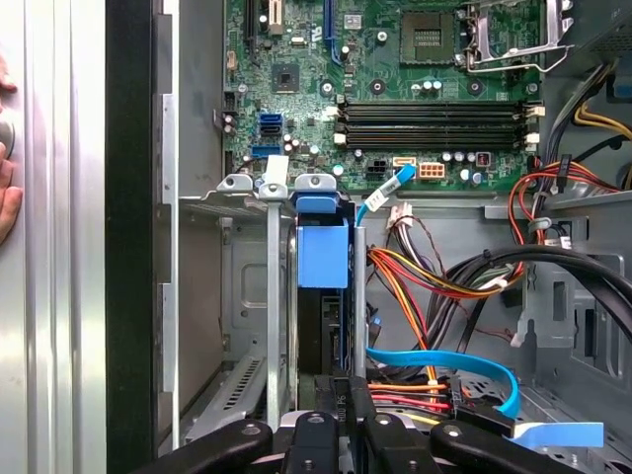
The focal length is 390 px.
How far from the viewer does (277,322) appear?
0.169 meters

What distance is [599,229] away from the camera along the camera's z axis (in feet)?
0.760

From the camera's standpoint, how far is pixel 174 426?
0.519ft

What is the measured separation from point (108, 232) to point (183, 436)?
4.01 inches

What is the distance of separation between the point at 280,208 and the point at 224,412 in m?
0.118

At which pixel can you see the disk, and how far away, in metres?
(321, 327), 0.169 metres

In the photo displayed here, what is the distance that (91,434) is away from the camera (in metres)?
0.333

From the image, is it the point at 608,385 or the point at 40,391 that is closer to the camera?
the point at 608,385

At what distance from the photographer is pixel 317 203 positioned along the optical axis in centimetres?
16.0

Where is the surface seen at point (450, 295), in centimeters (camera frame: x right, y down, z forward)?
(8.5, 3.4, 24.6)

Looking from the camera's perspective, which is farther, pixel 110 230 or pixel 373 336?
pixel 373 336

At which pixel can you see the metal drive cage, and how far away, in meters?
(272, 297), 0.170 meters

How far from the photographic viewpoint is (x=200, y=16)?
0.261 metres

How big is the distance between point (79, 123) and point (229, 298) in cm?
19.6

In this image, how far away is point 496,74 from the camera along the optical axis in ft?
0.973

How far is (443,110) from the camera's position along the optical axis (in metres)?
0.295

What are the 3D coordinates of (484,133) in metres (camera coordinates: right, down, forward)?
(0.127, -0.082, 0.292)

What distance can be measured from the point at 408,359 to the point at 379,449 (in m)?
0.120

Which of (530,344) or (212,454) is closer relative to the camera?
(212,454)

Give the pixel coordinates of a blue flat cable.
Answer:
[444, 360]
